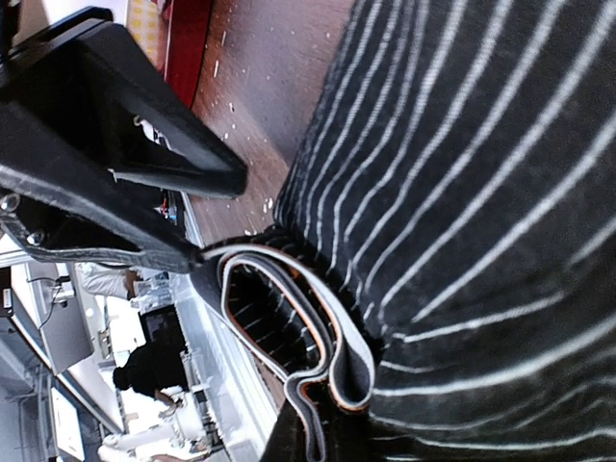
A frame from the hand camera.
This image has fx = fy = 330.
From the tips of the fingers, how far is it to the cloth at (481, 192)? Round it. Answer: 8cm
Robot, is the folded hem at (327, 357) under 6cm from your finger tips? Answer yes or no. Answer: yes
